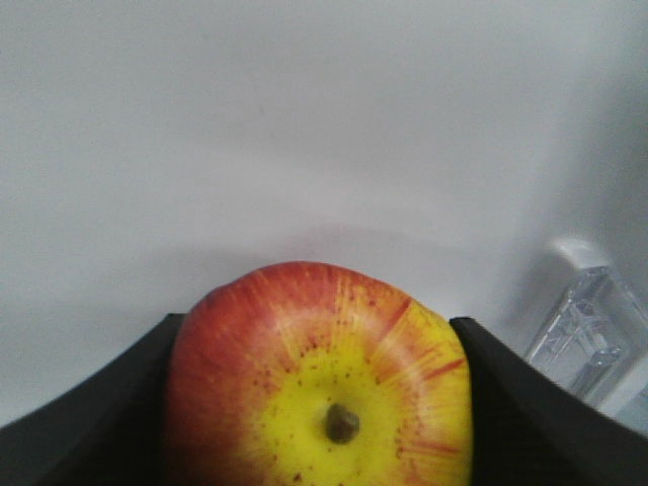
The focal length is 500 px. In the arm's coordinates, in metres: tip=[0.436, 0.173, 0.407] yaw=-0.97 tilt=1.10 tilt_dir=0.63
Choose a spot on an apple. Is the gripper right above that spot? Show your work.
Apple: at (324, 385)
Going straight down, the gripper lands at: (324, 353)
Gap right in the image ≈ 0.001 m
Gap up in the image ≈ -0.016 m
Image right, in the arm's axes = (cos(yaw), sin(yaw)) = (cos(-0.97), sin(-0.97)) = (0.565, -0.825)
Image up, in the arm's axes = (-sin(yaw), cos(yaw)) = (0.825, 0.565)
Move = gap right × image right + gap up × image up = 0.001 × (0.565, -0.825) + (-0.016) × (0.825, 0.565) = (-0.013, -0.010) m
Goal = tip + move = (0.436, 0.173) + (-0.013, -0.010) = (0.423, 0.163) m
Distance to move = √((-0.013)² + (-0.010)²) = 0.016 m
Lined up (within 0.02 m)? 0.016 < 0.02, so yes
